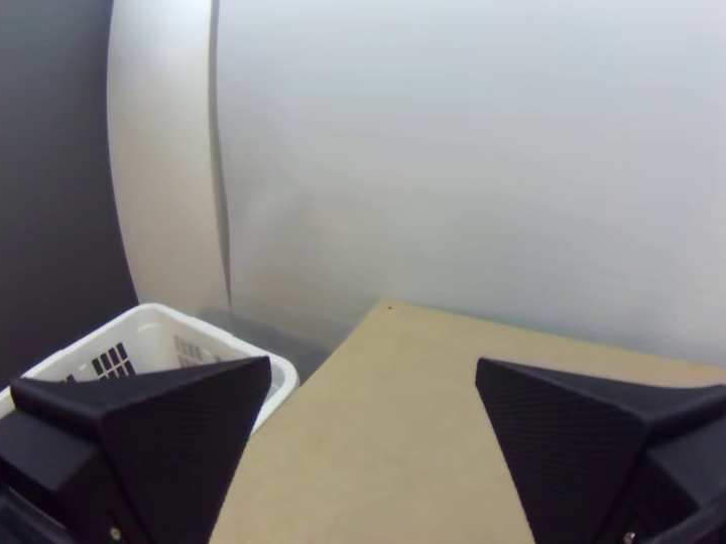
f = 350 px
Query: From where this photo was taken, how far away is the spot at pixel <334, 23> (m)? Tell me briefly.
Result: Estimated at 0.468 m.
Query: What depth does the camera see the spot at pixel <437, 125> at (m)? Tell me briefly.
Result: Depth: 0.477 m.
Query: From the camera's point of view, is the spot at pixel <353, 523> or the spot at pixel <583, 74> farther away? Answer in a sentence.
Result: It's the spot at pixel <583, 74>.
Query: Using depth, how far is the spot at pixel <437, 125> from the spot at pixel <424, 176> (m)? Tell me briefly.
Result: Best guess: 0.083 m.
